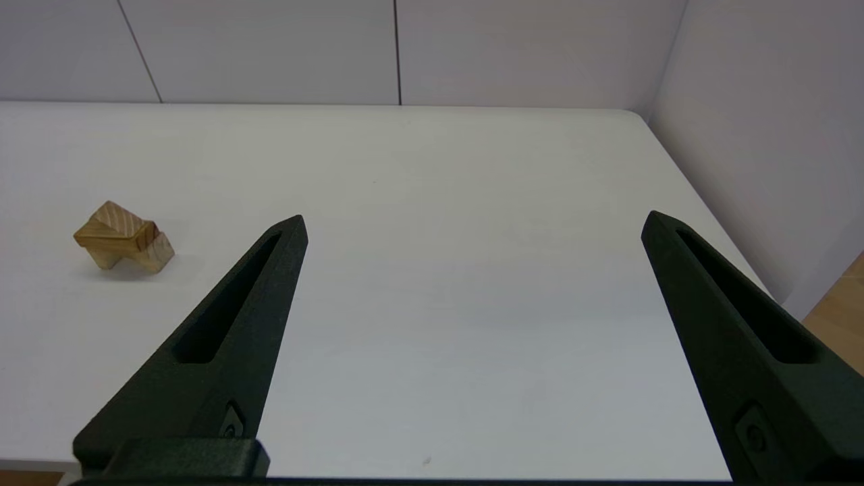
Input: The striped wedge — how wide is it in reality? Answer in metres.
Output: About 0.070 m
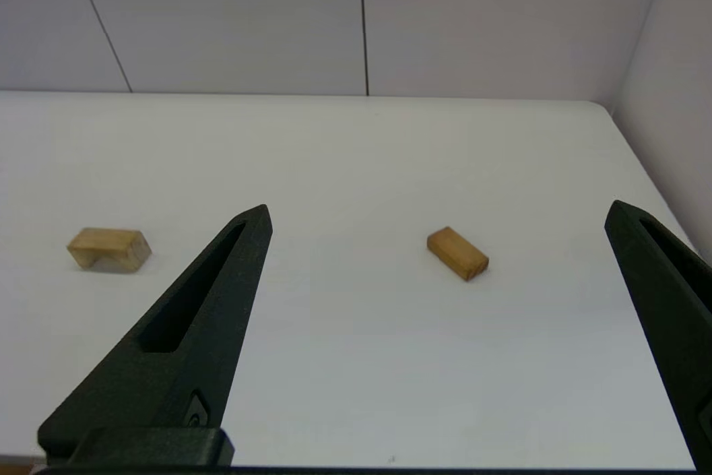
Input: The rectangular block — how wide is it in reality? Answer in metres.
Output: About 0.032 m
